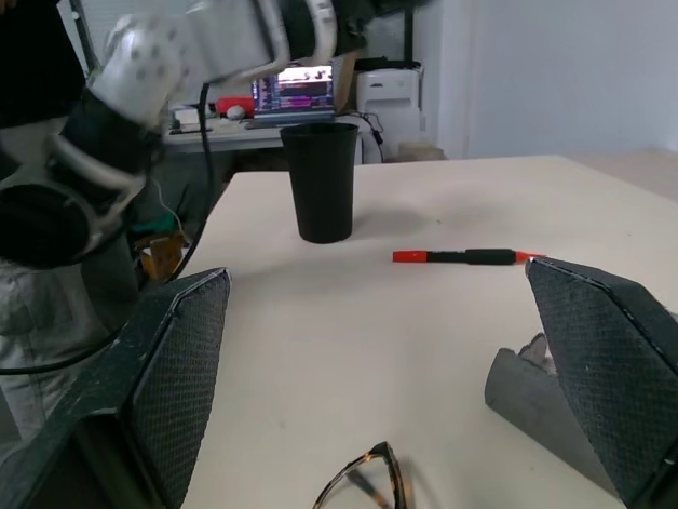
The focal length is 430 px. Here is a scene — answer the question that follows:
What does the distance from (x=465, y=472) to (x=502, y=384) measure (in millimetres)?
48

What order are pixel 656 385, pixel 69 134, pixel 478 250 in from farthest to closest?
pixel 478 250
pixel 69 134
pixel 656 385

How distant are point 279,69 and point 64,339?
2.805 feet

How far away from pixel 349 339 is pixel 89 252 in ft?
0.651

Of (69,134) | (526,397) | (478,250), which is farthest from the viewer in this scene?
(478,250)

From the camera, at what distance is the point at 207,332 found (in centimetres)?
8.3

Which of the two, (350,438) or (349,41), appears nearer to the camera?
(350,438)

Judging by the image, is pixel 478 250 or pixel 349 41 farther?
pixel 478 250

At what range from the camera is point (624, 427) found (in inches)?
2.69

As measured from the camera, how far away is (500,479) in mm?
195

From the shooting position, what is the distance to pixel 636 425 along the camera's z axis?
6.6 centimetres

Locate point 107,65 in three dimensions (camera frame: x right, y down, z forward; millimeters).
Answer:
(-149, -122, 270)

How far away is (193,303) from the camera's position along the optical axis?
77 millimetres

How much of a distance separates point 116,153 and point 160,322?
0.266 m

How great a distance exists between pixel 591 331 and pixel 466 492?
5.82 inches

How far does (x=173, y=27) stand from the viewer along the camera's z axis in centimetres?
26.7

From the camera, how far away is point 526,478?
7.67 inches

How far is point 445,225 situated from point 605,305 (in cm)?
41.3

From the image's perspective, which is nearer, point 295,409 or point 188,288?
point 188,288

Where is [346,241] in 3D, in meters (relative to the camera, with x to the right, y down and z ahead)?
(0.007, -0.014, 0.455)

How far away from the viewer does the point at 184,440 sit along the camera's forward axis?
2.74 inches

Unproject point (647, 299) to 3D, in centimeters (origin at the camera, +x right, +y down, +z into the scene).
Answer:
(5.0, 0.7, 6.9)

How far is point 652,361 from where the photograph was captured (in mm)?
62
